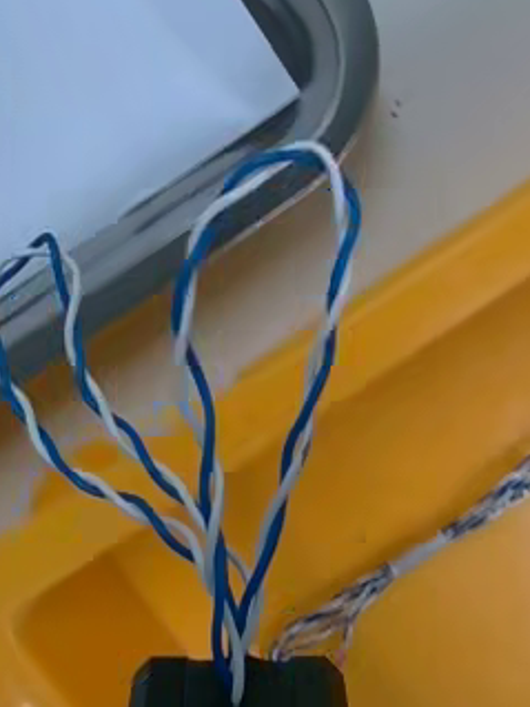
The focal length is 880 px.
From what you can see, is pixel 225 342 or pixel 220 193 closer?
pixel 220 193

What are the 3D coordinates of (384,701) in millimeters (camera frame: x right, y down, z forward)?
(38, 109, 291)

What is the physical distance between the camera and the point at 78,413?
266 mm

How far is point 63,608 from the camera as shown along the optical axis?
237 millimetres

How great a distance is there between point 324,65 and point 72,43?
0.234 feet

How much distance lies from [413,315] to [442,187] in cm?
7.4

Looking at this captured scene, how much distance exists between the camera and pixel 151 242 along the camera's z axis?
0.229 m

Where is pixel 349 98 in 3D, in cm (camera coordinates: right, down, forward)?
(2.1, -6.4, 21.5)

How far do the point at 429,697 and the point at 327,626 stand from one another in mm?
42

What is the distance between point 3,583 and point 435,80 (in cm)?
17.6

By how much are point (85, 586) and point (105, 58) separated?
14.9 centimetres

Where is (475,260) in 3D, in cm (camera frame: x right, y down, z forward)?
(4.6, -2.1, 19.3)

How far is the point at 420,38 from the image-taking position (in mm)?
245

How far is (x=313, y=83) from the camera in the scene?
23.2 cm

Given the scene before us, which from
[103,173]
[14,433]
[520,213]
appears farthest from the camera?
[14,433]

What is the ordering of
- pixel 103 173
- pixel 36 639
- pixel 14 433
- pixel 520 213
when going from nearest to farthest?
pixel 520 213 < pixel 36 639 < pixel 103 173 < pixel 14 433

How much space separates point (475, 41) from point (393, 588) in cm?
16.7

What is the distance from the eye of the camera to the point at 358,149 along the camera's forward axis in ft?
0.825

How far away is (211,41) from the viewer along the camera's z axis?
0.774 ft

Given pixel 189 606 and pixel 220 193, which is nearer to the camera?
pixel 220 193

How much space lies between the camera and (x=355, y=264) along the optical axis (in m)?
0.259

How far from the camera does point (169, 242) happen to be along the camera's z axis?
223mm

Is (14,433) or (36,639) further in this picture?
(14,433)
